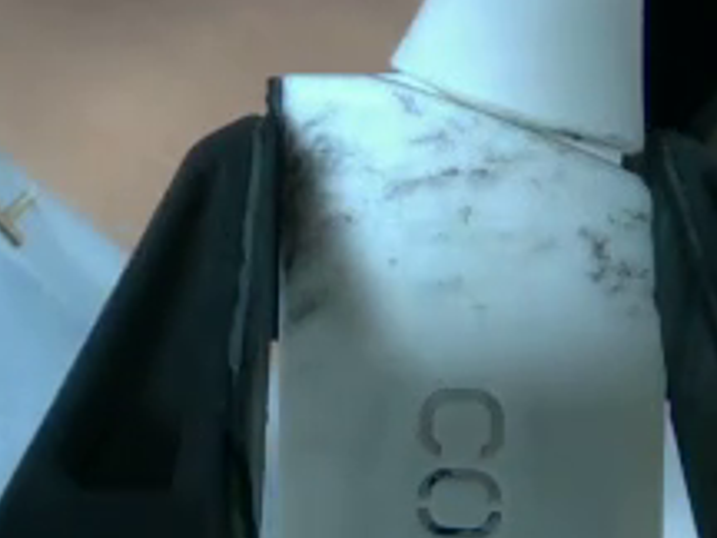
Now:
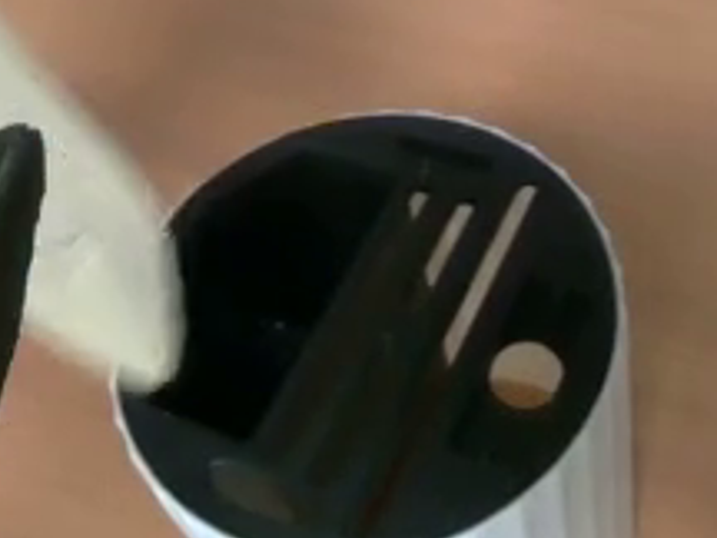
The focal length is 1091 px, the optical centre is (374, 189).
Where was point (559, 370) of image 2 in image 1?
out of view
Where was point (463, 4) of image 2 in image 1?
out of view
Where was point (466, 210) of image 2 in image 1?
out of view
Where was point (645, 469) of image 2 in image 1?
out of view
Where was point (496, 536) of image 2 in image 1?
out of view
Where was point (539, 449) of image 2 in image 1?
out of view
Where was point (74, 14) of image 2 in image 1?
out of view
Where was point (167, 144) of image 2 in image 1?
out of view
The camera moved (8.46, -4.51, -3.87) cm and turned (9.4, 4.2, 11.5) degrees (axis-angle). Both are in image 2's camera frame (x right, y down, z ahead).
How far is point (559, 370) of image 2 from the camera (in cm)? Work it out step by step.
Same point in image 1: out of view, so can't triangulate
Depth ≈ 29.3 cm
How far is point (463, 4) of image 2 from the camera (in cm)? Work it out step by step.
Same point in image 1: out of view, so can't triangulate
Depth ≈ 70.1 cm
